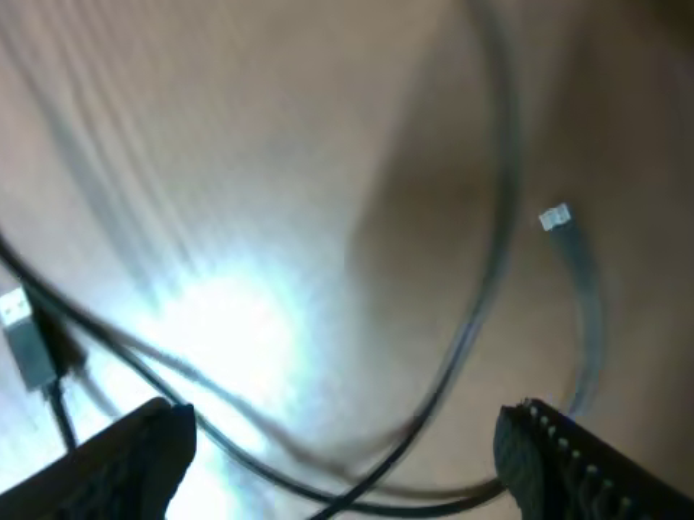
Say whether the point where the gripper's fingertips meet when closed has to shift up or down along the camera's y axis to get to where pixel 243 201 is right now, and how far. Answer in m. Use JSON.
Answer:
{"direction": "up", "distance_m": 0.057}

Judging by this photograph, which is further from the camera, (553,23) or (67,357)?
(67,357)

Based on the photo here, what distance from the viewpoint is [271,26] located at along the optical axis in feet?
0.581

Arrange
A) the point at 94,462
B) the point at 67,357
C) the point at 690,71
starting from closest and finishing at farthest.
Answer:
the point at 94,462, the point at 690,71, the point at 67,357

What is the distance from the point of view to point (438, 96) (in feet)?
0.580

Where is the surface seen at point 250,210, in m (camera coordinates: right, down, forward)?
(-0.038, -0.020, 0.185)

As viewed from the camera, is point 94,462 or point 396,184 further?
point 396,184

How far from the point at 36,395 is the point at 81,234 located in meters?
0.072

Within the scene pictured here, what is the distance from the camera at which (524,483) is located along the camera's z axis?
0.311 ft

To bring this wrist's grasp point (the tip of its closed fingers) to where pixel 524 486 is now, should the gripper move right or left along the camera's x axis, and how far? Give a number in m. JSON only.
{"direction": "right", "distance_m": 0.037}

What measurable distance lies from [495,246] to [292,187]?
0.268ft

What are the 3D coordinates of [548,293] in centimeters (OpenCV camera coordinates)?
(7.9, 1.3, 18.3)

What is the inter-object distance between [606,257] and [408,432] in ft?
0.342

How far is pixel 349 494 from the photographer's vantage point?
195 mm

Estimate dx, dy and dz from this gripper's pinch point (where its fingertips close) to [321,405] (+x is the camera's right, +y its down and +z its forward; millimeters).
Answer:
(-9, 25, 96)

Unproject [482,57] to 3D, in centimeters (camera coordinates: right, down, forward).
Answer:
(5.0, -7.6, 17.5)

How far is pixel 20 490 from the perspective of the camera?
61mm

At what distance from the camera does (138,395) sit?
0.195 metres

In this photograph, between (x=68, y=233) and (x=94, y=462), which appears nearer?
(x=94, y=462)

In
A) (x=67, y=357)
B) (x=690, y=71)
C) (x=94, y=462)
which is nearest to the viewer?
(x=94, y=462)

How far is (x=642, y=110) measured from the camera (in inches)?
6.85

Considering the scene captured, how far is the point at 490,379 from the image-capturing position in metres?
0.187

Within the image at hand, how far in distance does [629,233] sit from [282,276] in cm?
13.5

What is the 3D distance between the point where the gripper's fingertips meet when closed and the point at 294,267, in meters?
0.098

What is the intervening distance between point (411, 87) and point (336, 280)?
7.9cm

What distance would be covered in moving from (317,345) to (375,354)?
0.077 feet

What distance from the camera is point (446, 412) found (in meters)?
0.190
